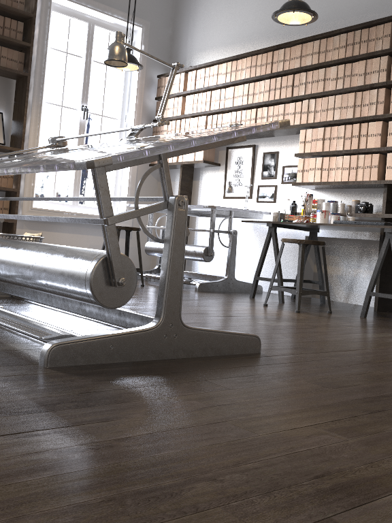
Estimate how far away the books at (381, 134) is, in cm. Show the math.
Opposite edges: (381, 121), (380, 147)
True span ≈ 22.0 cm
Span in the image = √((381 - 380)² + (147 - 121)²) = 26 px
Focal length ≈ 600 px
Distance from the camera = focal length · true span / span in the image = 600 · 22.0 / 26 = 507.7 cm
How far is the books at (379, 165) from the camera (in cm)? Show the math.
Opposite edges: (379, 153), (377, 180)
True span ≈ 22.3 cm
Span in the image = √((379 - 377)² + (180 - 153)²) = 27 px
Distance from the camera = focal length · true span / span in the image = 600 · 22.3 / 27 = 495.6 cm
